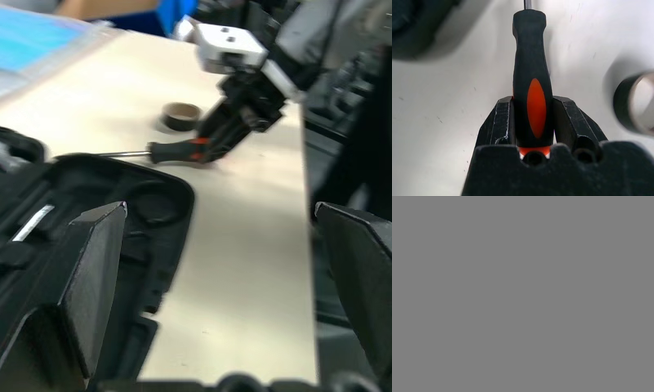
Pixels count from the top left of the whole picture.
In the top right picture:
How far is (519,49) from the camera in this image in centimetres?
10.3

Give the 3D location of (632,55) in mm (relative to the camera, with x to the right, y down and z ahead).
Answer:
(88, -33, 128)

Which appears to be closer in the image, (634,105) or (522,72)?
(522,72)

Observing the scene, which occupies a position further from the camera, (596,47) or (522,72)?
(596,47)

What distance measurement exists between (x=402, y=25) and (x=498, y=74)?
5.9 cm

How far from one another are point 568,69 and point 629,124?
62 millimetres

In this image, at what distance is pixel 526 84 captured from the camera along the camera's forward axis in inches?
3.77

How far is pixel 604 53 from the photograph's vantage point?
126 millimetres

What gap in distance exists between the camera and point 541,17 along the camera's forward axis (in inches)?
4.18

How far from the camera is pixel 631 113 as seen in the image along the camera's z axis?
0.382ft

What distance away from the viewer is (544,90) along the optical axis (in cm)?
9.5

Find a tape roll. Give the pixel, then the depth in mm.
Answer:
[637, 102], 123 mm

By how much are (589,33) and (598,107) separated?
2.28 inches

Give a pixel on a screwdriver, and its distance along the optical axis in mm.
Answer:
(530, 78), 97 mm

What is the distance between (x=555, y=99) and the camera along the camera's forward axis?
97 mm

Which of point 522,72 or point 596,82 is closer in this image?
point 522,72

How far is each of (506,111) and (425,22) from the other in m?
0.073

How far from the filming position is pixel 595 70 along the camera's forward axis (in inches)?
4.84

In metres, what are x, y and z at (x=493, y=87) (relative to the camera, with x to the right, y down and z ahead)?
(-0.018, -0.006, 0.104)
